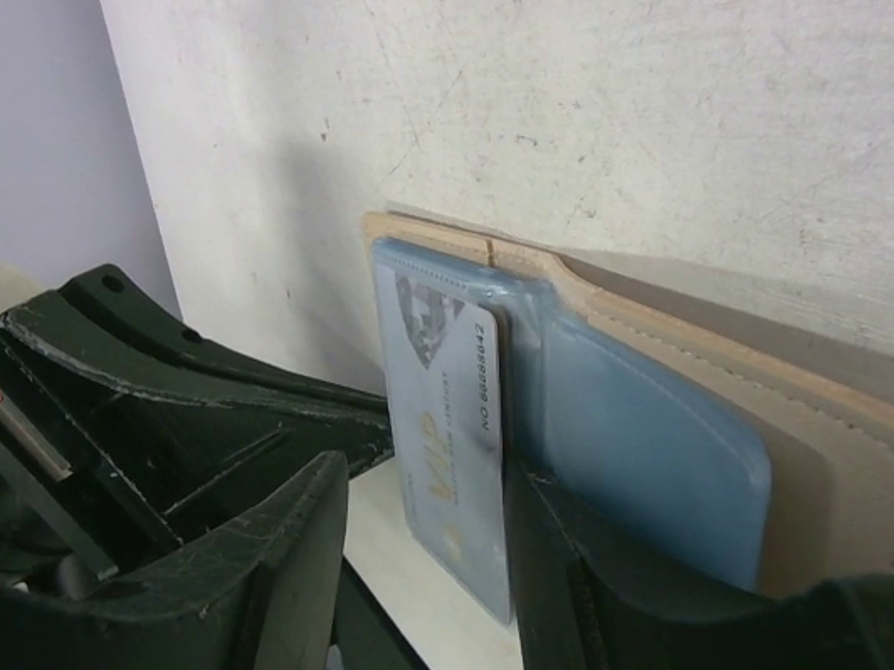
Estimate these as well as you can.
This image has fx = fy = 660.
Input: The gripper must shift which way to line up with the wallet near (869, 482), left or right?
Output: right
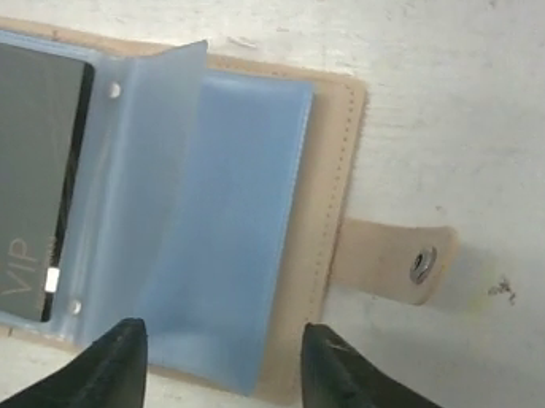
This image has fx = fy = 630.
Input: The gripper must shift which way to line up with the grey card near (7, 119), left or right?
Output: left
